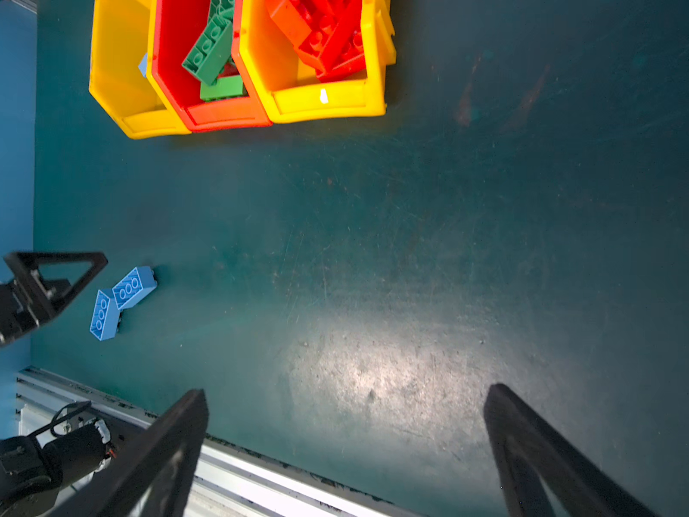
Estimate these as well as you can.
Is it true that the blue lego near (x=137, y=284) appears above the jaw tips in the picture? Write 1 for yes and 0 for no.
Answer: 1.
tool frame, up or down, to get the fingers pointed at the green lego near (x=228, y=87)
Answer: Up.
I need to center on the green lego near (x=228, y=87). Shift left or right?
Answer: Left.
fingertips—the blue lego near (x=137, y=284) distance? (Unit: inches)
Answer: 16.0 in.
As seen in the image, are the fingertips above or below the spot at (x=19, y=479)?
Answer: Above.
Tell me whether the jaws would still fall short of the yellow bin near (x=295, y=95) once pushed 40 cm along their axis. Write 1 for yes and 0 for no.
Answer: 0
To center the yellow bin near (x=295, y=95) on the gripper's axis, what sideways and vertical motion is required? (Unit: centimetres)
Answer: Left: 3.2 cm and up: 8.0 cm.
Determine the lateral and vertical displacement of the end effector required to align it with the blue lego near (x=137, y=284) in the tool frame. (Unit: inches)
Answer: Left: 10.5 in and down: 5.5 in.
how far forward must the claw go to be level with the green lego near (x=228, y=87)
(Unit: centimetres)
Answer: 29.2 cm.
